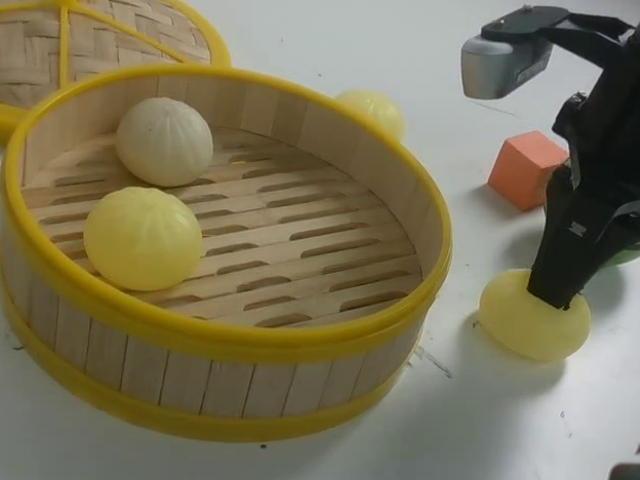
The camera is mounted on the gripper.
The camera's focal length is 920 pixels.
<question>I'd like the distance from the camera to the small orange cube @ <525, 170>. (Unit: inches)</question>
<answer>24.9in</answer>
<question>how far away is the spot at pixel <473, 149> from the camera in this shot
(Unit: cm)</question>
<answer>71.0cm</answer>
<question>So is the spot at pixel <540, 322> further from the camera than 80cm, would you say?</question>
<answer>no</answer>
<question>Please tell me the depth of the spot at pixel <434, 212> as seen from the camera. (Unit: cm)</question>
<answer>49.5cm</answer>
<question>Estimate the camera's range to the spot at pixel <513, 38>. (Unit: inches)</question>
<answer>16.8in</answer>
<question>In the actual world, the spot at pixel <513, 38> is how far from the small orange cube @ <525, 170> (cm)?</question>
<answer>21.7cm</answer>
